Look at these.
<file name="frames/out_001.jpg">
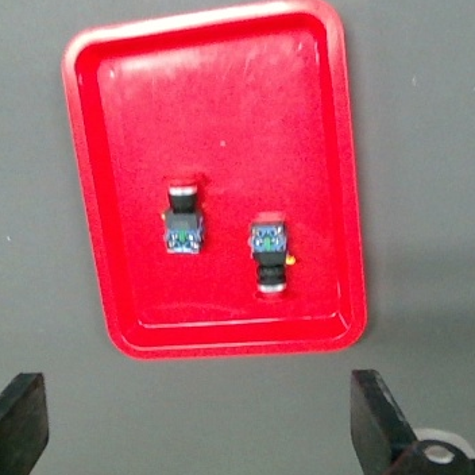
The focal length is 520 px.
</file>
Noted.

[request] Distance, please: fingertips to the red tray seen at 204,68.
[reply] 39.1cm
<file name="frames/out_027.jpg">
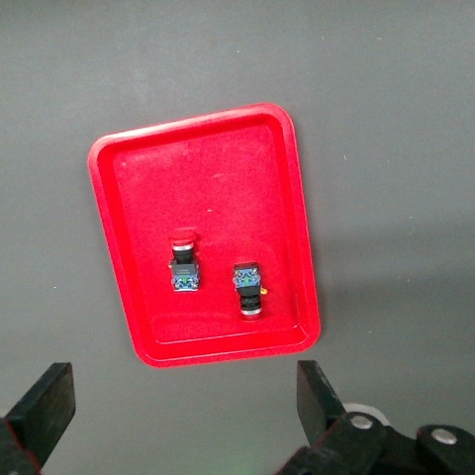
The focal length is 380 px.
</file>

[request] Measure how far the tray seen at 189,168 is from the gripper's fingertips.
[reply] 37.8cm
